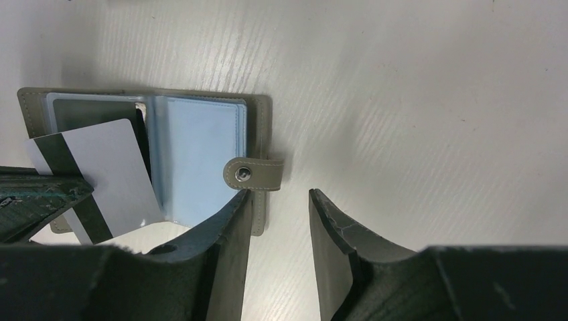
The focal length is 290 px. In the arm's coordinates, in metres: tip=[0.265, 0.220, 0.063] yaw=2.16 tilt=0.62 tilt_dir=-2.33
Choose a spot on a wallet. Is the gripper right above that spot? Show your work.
Wallet: pixel (151, 107)
Spot straight below the gripper: (292, 163)
Error right in the picture ≈ -0.096 m
Error up in the picture ≈ 0.039 m
Picture right, in the arm's axes = (cos(yaw), sin(yaw)) = (cos(2.16), sin(2.16)) = (-0.556, 0.831)
Picture up, in the arm's axes = (-sin(yaw), cos(yaw)) = (-0.831, -0.556)
Move = error right × picture right + error up × picture up = -0.096 × (-0.556, 0.831) + 0.039 × (-0.831, -0.556) = (0.021, -0.101) m
Goal = tip + move = (0.265, 0.220) + (0.021, -0.101) = (0.286, 0.119) m
Distance to move = √(0.021² + (-0.101)²) = 0.103 m
Lined up (within 0.02 m)? 0.103 ≥ 0.02, so no
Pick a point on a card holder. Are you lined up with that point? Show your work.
Card holder: pixel (261, 170)
Spot straight below the gripper: (292, 163)
Error right in the picture ≈ -0.017 m
Error up in the picture ≈ 0.002 m
Picture right, in the arm's axes = (cos(yaw), sin(yaw)) = (cos(2.16), sin(2.16)) = (-0.556, 0.831)
Picture up, in the arm's axes = (-sin(yaw), cos(yaw)) = (-0.831, -0.556)
Move = error right × picture right + error up × picture up = -0.017 × (-0.556, 0.831) + 0.002 × (-0.831, -0.556) = (0.008, -0.015) m
Goal = tip + move = (0.265, 0.220) + (0.008, -0.015) = (0.273, 0.205) m
Distance to move = √(0.008² + (-0.015)²) = 0.017 m
Lined up (within 0.02 m)? 0.017 < 0.02, so yes
